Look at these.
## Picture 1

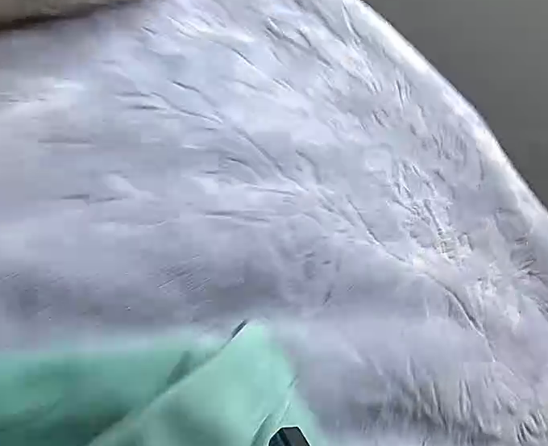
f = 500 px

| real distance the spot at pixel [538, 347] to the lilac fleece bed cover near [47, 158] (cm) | 29.1 |
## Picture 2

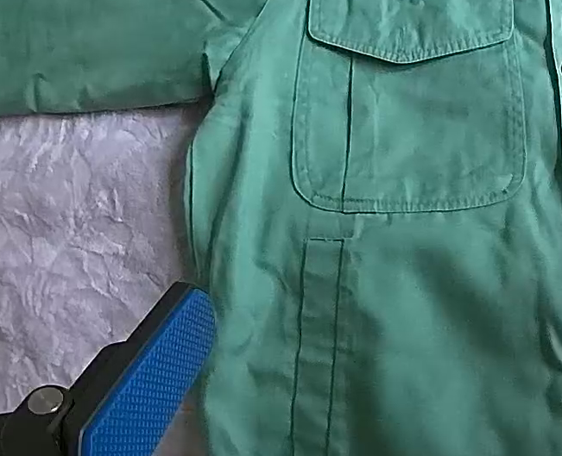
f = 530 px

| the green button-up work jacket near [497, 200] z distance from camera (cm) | 27.4 |
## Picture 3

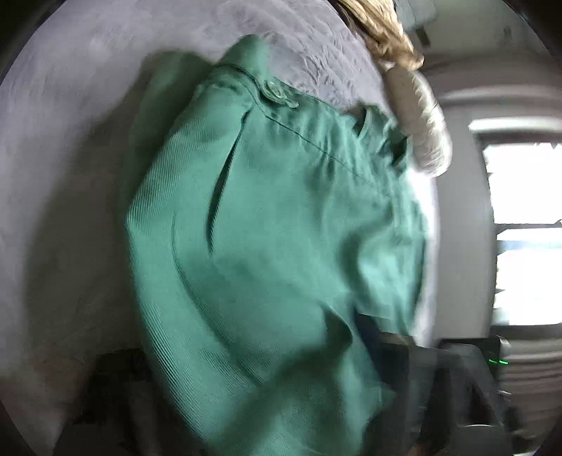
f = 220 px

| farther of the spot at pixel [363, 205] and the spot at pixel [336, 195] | spot at pixel [363, 205] |
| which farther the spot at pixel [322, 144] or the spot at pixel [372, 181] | spot at pixel [372, 181] |
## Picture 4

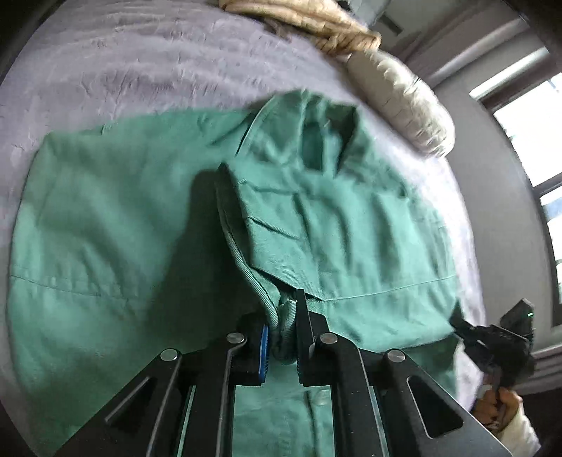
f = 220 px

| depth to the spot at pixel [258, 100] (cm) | 20.7 |
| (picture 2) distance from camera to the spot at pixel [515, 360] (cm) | 24.9 |
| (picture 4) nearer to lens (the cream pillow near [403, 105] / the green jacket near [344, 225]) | green jacket |
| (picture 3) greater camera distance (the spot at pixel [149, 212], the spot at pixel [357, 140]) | spot at pixel [357, 140] |
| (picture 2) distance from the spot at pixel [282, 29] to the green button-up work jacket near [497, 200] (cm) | 18.1 |
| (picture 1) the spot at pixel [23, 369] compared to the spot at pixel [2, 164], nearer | spot at pixel [23, 369] |
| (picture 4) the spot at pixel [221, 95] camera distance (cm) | 18.7 |
